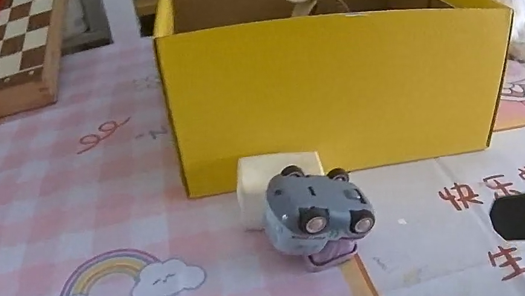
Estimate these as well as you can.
Pick the farther one: the cardboard box seen at [400, 79] or the grey-blue toy car seen at [316, 216]. Return JSON. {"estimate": "cardboard box"}
Looking at the picture, what's the actual width of the grey-blue toy car seen at [316, 216], in inches? Return JSON. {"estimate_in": 2}
From the camera, how far is the chessboard seen at [4, 71], in inches? Return JSON. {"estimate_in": 17}
Please determine how far apart the cardboard box seen at [400, 79] and the grey-blue toy car seen at [316, 216] are. Measure in inches. Return JSON. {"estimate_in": 5}
